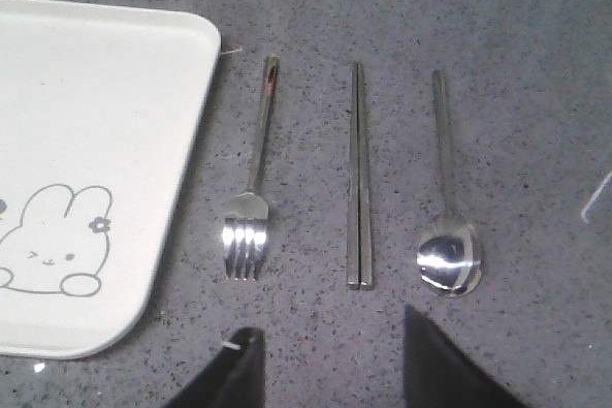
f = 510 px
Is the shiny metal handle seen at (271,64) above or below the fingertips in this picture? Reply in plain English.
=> In the picture, the shiny metal handle seen at (271,64) is above the fingertips.
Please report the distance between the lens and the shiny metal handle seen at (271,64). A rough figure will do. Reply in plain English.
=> From the lens, the shiny metal handle seen at (271,64) is about 38 centimeters away.
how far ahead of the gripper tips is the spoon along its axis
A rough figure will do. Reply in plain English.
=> Depth-wise, along the approach, the spoon lies in front of the fingers by 17 centimeters.
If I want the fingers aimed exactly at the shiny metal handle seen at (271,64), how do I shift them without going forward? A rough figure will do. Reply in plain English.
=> The end effector points straight at the shiny metal handle seen at (271,64) after shifting 5 centimeters left and 5 centimeters up.
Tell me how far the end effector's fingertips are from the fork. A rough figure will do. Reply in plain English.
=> The gap from the gripper tips to the fork is around 20 centimeters.
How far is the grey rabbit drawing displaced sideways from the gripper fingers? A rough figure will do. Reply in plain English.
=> In the left-right direction, the grey rabbit drawing is displaced from the claw by 15 centimeters left.
